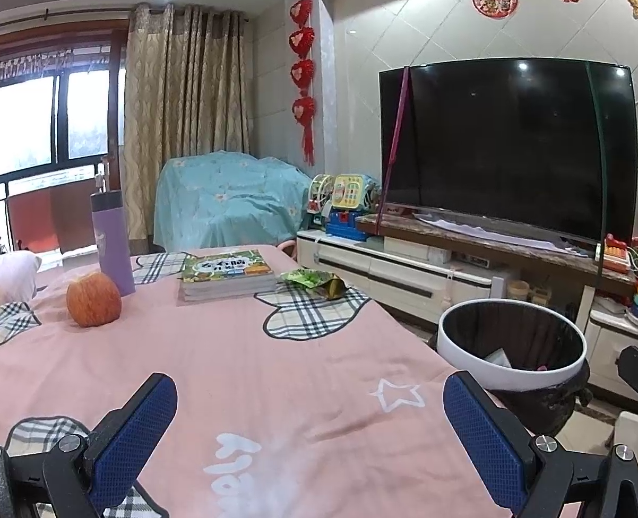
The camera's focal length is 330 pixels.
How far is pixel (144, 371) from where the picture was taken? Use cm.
about 31.5cm
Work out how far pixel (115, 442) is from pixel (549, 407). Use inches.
about 14.1in
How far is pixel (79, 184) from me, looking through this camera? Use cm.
about 296.7cm
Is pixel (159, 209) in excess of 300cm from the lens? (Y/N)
N
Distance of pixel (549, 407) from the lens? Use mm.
about 248mm
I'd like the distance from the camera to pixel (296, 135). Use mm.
about 2248mm
